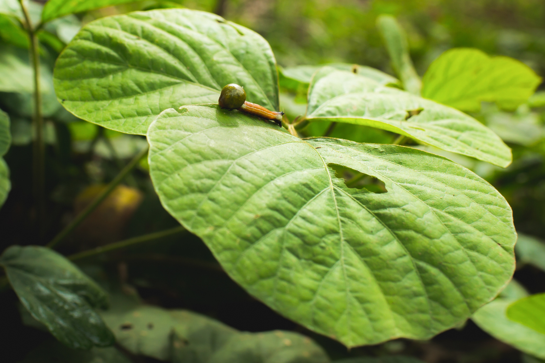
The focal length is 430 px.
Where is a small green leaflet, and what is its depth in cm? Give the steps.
Pixel: (335, 224)
Opposite edges: (150, 159), (504, 284)
Size in the image = √((504 − 150)² + (284 − 159)²) = 375 px
Physical size ≈ 10.4 cm
Depth = focal length × physical size ÷ size in the image = 430 × 10.4 ÷ 375 = 11.9 cm
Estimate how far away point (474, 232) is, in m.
0.12
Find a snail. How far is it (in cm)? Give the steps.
Pixel: (242, 105)
Opposite edges: (221, 92), (281, 121)
Size in the image = √((281 − 221)² + (121 − 92)²) = 67 px
Physical size ≈ 2.2 cm
Depth = focal length × physical size ÷ size in the image = 430 × 2.2 ÷ 67 = 14.1 cm
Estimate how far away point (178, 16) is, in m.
0.17
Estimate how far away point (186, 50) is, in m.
0.16
